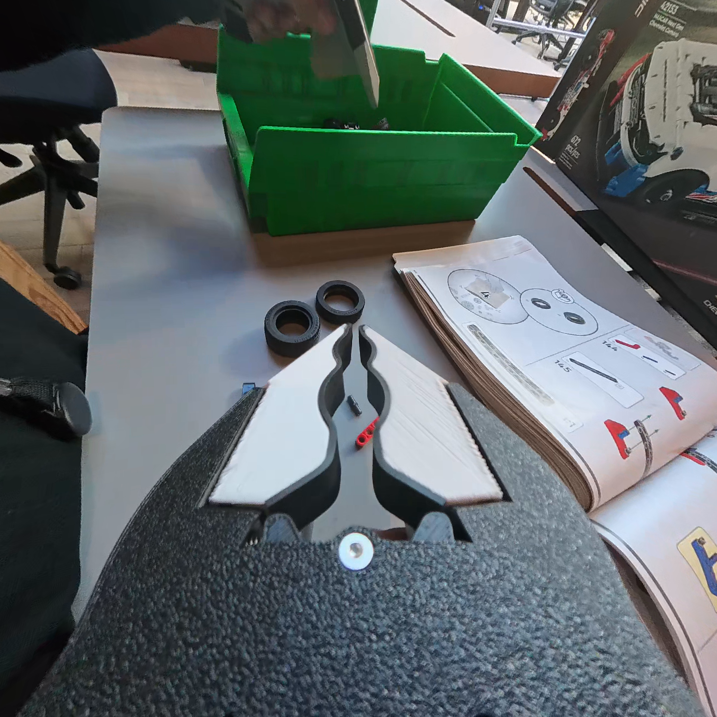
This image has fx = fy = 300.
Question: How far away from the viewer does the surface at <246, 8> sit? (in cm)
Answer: 26.5 centimetres

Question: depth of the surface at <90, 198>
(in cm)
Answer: 123.1 centimetres

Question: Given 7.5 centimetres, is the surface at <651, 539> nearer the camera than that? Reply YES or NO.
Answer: NO

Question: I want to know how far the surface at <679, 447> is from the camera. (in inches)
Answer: 8.6 inches

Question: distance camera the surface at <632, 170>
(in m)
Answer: 0.419 metres

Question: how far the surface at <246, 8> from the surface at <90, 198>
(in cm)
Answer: 143.1 centimetres

